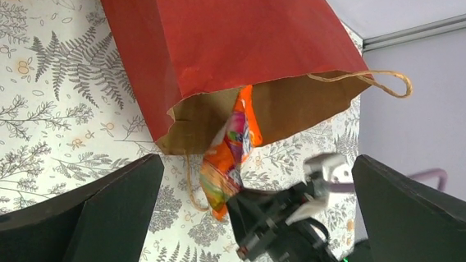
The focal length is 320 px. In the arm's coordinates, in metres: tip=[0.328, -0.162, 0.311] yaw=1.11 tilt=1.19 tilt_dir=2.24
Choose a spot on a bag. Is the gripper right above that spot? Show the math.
Bag: pixel (212, 14)
Going straight down, the gripper lands at: (62, 161)
Error right in the image ≈ 0.066 m
Error up in the image ≈ 0.137 m
Image right, in the arm's axes = (cos(yaw), sin(yaw)) = (cos(1.11), sin(1.11)) = (0.445, 0.896)
Image up, in the arm's axes = (-sin(yaw), cos(yaw)) = (-0.896, 0.445)
Move = error right · image right + error up · image up = 0.066 · (0.445, 0.896) + 0.137 · (-0.896, 0.445) = (-0.093, 0.120) m
Goal = tip + move = (0.328, -0.162) + (-0.093, 0.120) = (0.235, -0.042) m
Length of the move = √((-0.093)² + 0.120²) = 0.152 m
Lined up (within 0.02 m)? 0.152 ≥ 0.02, so no
